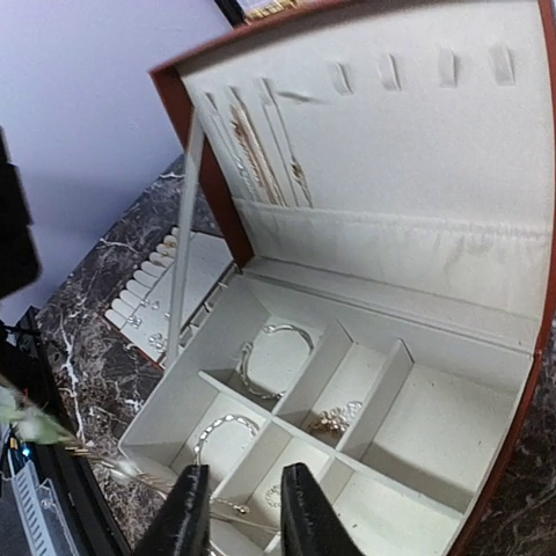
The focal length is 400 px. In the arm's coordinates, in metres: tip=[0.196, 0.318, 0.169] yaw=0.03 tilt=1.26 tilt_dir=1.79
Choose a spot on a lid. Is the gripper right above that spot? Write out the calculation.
Lid: at (387, 136)
Spot straight below the gripper: (381, 528)
Offset right in the image: about 0.071 m
Offset up in the image: about 0.142 m
Image right, in the arm's axes = (cos(yaw), sin(yaw)) = (cos(0.03), sin(0.03)) = (1.000, 0.030)
Image up, in the arm's axes = (-sin(yaw), cos(yaw)) = (-0.030, 1.000)
Move = offset right * image right + offset up * image up = 0.071 * (1.000, 0.030) + 0.142 * (-0.030, 1.000) = (0.067, 0.144) m
Goal = tip + move = (0.196, 0.318) + (0.067, 0.144) = (0.263, 0.462) m
Distance to move = sqrt(0.067^2 + 0.144^2) = 0.159 m
Lined up (within 0.02 m)? 0.159 >= 0.02, so no
